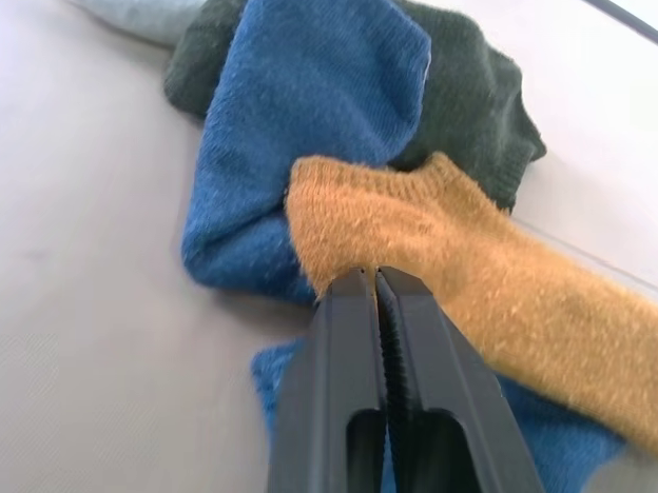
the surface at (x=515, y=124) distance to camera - 20.2 cm.
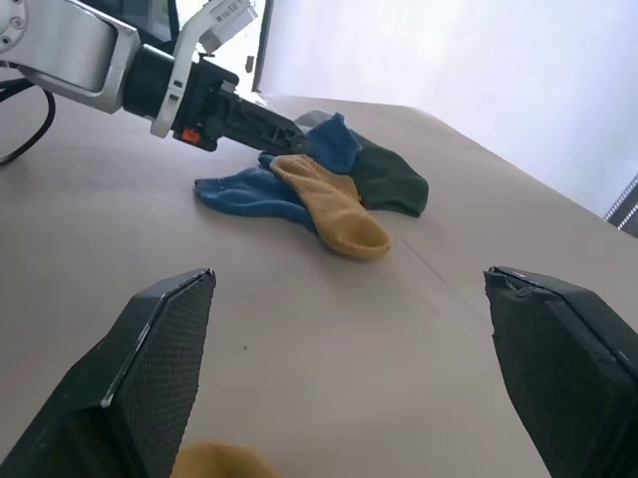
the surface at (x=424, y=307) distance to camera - 32.5 cm.
